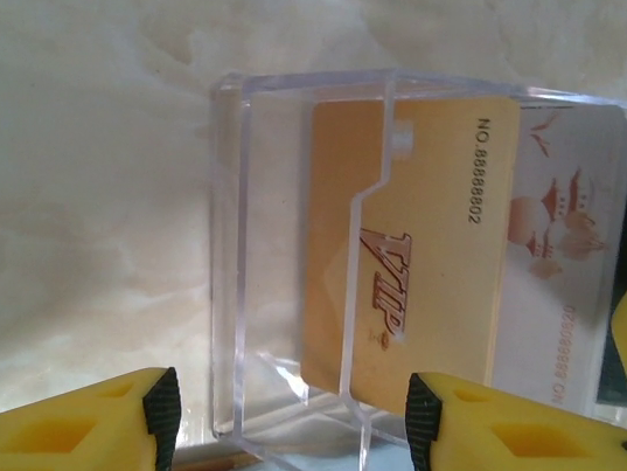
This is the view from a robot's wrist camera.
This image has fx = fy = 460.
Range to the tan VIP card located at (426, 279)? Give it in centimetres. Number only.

12.1

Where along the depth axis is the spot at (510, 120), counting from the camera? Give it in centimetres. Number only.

10.7

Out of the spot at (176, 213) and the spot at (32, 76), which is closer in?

spot at (32, 76)

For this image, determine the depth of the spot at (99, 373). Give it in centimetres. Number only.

11.4

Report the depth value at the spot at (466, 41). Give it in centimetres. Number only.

17.8

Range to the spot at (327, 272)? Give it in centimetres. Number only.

13.4

